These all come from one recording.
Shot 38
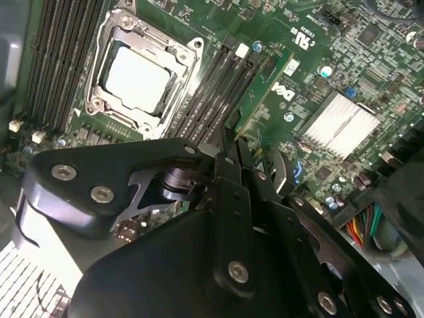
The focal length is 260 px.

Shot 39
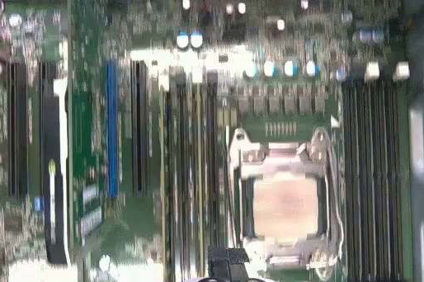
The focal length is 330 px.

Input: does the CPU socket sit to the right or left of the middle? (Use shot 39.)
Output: right
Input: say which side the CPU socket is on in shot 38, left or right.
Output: left
